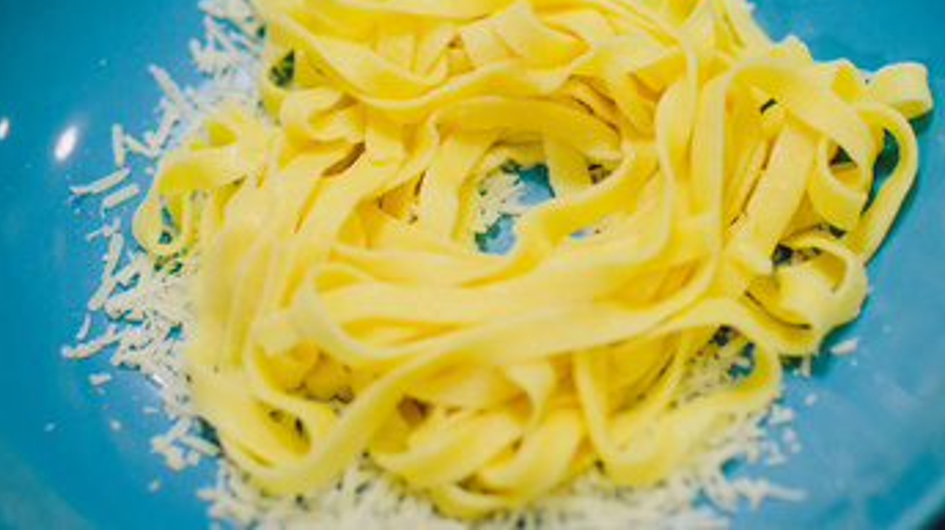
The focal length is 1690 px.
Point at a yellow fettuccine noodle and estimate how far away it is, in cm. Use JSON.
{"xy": [581, 270], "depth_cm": 30.8}
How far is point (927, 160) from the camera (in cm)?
32.6
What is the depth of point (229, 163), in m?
0.337
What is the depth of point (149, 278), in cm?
33.2
